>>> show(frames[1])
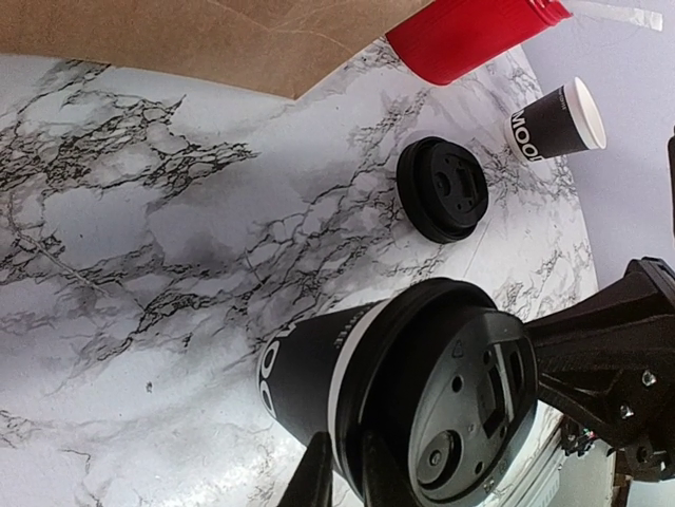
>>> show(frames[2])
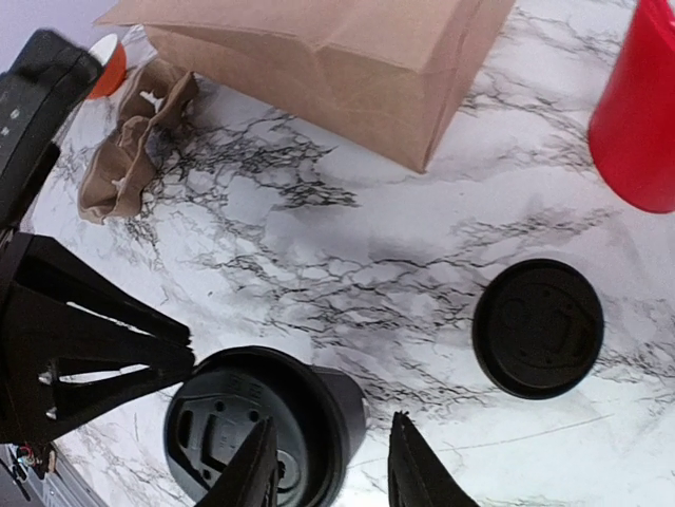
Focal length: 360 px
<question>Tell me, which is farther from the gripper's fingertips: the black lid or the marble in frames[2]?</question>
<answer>marble</answer>
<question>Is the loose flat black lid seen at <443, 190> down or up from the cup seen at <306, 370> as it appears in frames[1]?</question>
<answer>up</answer>
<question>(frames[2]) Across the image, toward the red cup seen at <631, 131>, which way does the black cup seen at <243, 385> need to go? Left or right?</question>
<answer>right</answer>
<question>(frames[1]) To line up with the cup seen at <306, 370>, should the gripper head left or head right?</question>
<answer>left</answer>
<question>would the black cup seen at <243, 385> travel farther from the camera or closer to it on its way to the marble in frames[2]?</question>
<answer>farther</answer>
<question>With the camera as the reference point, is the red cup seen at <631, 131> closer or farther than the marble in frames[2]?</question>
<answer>closer</answer>
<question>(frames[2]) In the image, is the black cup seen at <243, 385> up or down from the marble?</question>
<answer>down</answer>
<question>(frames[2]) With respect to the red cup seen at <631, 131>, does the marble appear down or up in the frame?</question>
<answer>down</answer>
